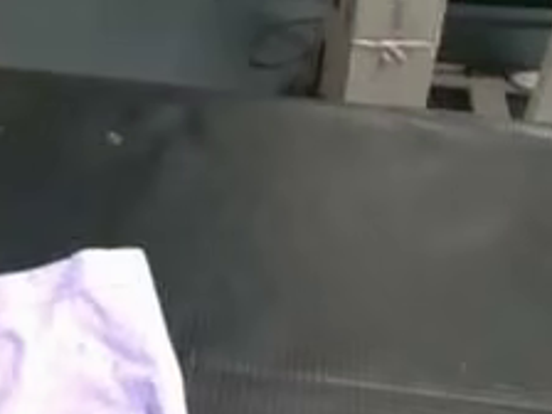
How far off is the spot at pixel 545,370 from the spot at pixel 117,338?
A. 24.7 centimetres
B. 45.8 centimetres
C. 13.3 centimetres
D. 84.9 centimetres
C
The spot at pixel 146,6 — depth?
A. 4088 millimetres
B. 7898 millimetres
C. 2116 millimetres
C
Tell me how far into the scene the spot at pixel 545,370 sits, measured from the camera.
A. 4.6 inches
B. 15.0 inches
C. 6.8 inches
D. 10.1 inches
D
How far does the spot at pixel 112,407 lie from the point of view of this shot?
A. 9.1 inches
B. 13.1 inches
A
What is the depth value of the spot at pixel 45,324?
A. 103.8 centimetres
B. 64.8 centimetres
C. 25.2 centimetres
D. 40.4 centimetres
C
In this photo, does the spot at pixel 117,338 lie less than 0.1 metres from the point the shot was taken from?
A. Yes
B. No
B
